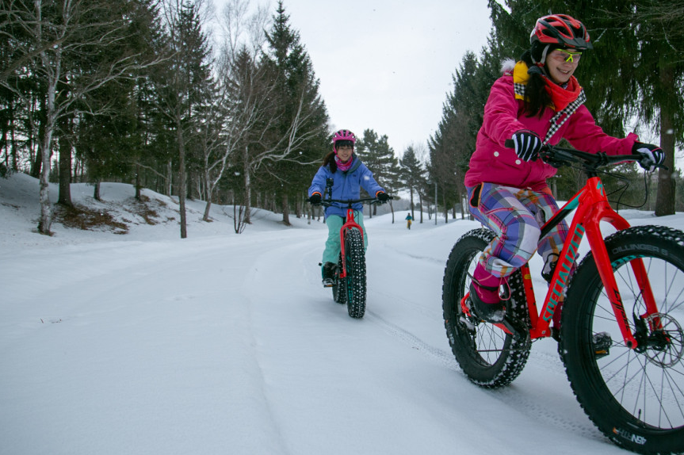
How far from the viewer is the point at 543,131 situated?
88.8 inches

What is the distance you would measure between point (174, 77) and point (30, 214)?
25.7ft

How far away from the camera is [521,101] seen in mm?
2147

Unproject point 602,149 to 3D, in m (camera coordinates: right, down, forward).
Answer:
(1.51, -0.45, 2.12)

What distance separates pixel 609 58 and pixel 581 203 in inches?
359

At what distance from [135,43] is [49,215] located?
8258mm

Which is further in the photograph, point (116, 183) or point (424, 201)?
point (424, 201)

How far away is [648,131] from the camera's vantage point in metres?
10.2

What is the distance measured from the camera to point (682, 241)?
1.37m

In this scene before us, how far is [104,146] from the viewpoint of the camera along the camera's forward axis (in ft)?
61.4

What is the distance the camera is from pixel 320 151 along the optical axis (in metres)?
32.5

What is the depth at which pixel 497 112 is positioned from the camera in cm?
208

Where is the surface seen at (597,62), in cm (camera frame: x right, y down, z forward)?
(593, -382, 839)

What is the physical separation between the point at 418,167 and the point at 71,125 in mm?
42992

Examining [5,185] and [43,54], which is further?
[5,185]

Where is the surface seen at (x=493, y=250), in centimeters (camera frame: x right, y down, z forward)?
(85, 13, 218)

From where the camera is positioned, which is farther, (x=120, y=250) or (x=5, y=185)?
(x=5, y=185)

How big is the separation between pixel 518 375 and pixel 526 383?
0.14 metres

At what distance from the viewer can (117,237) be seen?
1828cm

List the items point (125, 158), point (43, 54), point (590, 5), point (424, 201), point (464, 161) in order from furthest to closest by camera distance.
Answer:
1. point (424, 201)
2. point (464, 161)
3. point (125, 158)
4. point (43, 54)
5. point (590, 5)

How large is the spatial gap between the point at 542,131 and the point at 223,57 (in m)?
22.3

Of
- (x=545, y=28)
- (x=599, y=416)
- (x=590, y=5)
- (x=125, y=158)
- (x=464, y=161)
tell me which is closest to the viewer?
(x=599, y=416)

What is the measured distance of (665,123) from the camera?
9.10m
